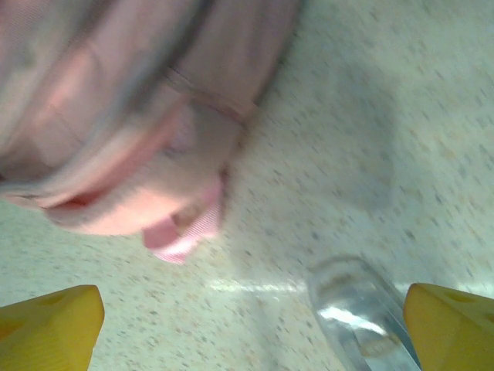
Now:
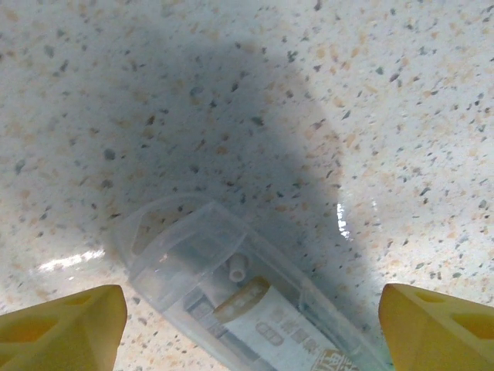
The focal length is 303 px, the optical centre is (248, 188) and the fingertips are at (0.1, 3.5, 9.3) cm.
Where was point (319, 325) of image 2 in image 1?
out of view
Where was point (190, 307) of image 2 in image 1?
[342, 339]
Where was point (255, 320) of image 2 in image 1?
[387, 363]
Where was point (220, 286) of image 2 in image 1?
[366, 333]
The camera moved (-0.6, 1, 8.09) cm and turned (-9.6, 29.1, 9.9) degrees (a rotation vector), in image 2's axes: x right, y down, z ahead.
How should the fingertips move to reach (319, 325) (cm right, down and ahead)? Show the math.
Same point in image 1: out of view, so can't triangulate
Depth by eye: about 10.8 cm
Right of the camera = (x - centre x) * depth / focal length = (319 - 248) * 10.8 / 303 = 2.5 cm
Down from the camera = (y - centre y) * depth / focal length = (325 - 188) * 10.8 / 303 = 4.9 cm
From the fingertips = (right, down, depth) - fingertips = (2.5, 4.9, 10.8) - (0.1, 3.5, 9.3) = (2.4, 1.4, 1.5) cm
Between the fingers? no
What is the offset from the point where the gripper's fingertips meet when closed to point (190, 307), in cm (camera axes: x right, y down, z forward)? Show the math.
Same point in image 1: (342, 339)
Lens distortion: small
Corrected for the turn = (342, 339) rotated by (9.6, -29.1, -9.9) degrees = (202, 271)
Parallax in y = 271 - 307 = -36 px
Pixels from centre = 271 - 188 = 83 px
Depth = (focal length * move down - pixels from centre * move ahead) / parallax = (303 * 1 - 83 * 8.09) / (-36) = (303 - 671.47) / (-36) = -368.47 / (-36) = 10.2 cm
Right of the camera = (x - centre x) * depth / focal length = (190 - 248) * 10.2 / 303 = -2.0 cm
Down from the camera = (y - centre y) * depth / focal length = (307 - 188) * 10.2 / 303 = 4.0 cm
From the fingertips = (right, down, depth) - fingertips = (-2.0, 4.0, 10.2) - (0.1, 3.5, 9.3) = (-2.1, 0.5, 0.9) cm
Between the fingers? maybe
